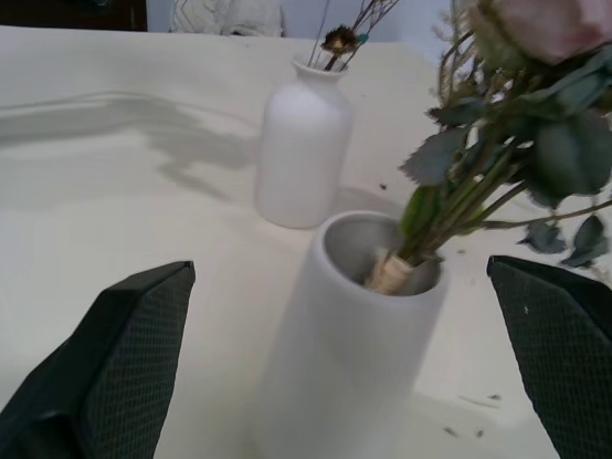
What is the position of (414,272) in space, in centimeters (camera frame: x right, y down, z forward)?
(4.8, 1.9, 19.0)

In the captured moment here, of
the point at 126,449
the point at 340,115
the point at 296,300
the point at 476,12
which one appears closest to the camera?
the point at 126,449

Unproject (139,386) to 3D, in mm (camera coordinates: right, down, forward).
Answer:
(-27, 26, 71)

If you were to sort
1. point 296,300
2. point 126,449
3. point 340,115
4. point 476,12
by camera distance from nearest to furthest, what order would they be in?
point 126,449, point 476,12, point 296,300, point 340,115

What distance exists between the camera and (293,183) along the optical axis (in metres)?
0.364

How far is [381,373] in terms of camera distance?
0.179 m

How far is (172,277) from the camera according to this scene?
0.287ft

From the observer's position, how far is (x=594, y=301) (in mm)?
71

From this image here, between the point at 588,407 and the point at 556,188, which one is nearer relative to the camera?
the point at 588,407

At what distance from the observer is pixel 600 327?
0.065 meters

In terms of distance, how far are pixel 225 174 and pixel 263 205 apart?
0.073 metres

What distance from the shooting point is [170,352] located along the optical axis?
86 mm

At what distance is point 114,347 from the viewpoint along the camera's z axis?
64 millimetres

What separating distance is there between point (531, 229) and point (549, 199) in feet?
0.045

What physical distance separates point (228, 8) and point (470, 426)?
1163 mm

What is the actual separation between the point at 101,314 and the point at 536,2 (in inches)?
5.39

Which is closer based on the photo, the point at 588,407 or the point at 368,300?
the point at 588,407

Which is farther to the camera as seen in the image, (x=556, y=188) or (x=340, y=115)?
(x=340, y=115)

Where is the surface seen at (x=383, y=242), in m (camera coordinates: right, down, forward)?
(0.036, 0.006, 0.201)

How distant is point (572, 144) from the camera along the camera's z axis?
13.7cm

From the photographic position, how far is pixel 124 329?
0.219 feet

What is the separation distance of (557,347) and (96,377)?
0.243ft

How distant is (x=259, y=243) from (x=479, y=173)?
0.231 m
